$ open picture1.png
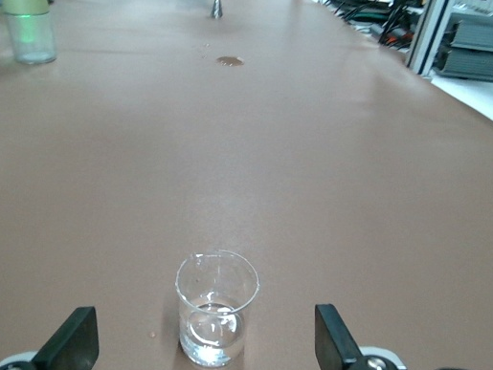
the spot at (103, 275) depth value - 28.8 cm.
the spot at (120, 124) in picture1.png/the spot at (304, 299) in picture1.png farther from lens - The spot at (120, 124) in picture1.png.
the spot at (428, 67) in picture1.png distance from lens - 78.1 cm.
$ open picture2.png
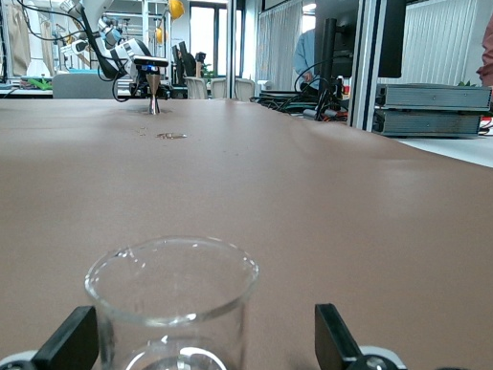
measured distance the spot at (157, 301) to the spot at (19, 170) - 35.2 cm.
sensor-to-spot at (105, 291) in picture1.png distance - 27.5 cm.
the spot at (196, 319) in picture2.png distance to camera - 16.4 cm.
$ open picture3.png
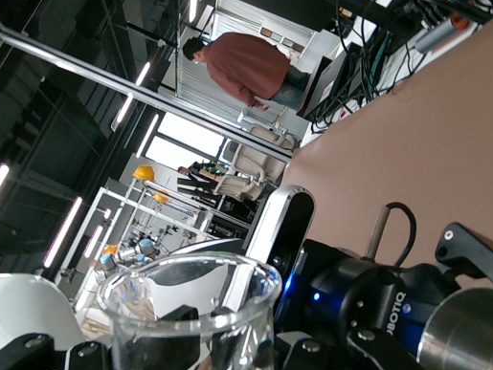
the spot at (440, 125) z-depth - 52.9 cm.
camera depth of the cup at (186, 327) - 9.5 cm.
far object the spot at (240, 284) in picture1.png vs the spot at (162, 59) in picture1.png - The spot at (162, 59) in picture1.png.
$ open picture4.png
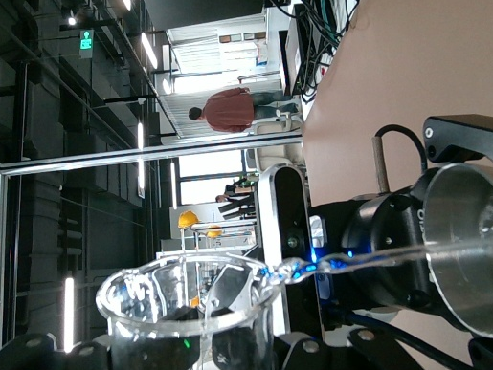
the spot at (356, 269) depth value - 21.8 cm.
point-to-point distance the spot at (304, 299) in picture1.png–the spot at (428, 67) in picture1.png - 68.4 cm.
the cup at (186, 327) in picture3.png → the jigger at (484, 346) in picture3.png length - 10.9 cm.
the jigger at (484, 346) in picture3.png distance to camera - 13.5 cm.
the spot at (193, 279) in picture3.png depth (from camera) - 13.8 cm.
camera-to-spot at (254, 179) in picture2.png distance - 43.9 cm.
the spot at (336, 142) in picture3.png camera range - 94.5 cm.
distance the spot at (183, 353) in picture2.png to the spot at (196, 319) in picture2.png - 1.7 cm.
